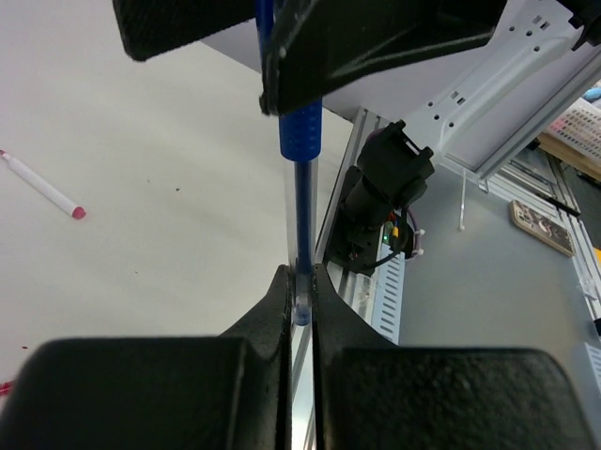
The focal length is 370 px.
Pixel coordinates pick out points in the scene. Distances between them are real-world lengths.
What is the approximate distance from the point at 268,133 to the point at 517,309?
47.9 cm

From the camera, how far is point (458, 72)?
0.66m

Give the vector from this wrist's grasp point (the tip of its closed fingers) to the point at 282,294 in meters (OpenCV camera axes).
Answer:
(-0.005, 0.002, -0.040)

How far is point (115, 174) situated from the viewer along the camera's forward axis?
0.42 meters

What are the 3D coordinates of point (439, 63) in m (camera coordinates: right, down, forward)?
(0.242, -0.295, 0.660)

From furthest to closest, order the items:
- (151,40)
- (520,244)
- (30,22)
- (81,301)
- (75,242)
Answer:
(520,244)
(30,22)
(75,242)
(81,301)
(151,40)

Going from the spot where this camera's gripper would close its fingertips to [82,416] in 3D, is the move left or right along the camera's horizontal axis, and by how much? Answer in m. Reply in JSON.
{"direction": "left", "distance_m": 0.017}

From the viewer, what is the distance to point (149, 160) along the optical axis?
1.497ft

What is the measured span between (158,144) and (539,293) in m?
0.64

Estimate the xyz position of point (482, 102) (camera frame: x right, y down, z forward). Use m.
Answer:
(0.192, -0.136, 0.399)

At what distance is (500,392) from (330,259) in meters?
0.44

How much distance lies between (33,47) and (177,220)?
0.33 metres

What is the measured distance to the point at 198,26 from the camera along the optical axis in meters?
0.09

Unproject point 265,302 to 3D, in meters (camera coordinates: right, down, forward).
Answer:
(-0.011, 0.021, 0.104)

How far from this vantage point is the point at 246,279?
16.22 inches

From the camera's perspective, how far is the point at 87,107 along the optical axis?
1.530 feet

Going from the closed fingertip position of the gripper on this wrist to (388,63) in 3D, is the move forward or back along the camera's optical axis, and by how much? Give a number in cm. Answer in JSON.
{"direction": "back", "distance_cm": 6.5}

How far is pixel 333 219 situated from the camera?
1.694 feet

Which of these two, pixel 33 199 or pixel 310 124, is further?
pixel 33 199

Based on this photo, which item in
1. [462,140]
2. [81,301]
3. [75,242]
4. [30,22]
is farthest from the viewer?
[462,140]

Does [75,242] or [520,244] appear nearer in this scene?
[75,242]

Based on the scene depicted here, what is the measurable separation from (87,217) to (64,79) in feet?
0.75

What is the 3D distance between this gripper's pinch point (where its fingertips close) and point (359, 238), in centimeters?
36.0

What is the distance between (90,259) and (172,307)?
0.09 meters

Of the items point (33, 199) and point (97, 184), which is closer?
point (33, 199)

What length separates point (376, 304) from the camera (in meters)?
0.46

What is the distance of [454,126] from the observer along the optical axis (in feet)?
1.34
